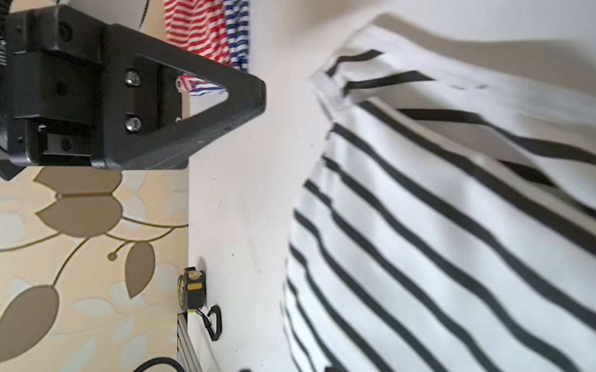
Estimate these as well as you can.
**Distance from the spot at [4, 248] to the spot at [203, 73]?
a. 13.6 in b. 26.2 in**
b.

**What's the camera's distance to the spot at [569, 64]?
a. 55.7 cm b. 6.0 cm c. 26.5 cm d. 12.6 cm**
d.

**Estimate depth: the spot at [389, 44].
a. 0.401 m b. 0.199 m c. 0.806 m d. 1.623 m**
b.

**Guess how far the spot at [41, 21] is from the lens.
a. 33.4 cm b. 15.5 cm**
b.

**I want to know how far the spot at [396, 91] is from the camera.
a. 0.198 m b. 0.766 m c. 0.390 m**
a.

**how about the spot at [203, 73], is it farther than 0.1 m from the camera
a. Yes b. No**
a.

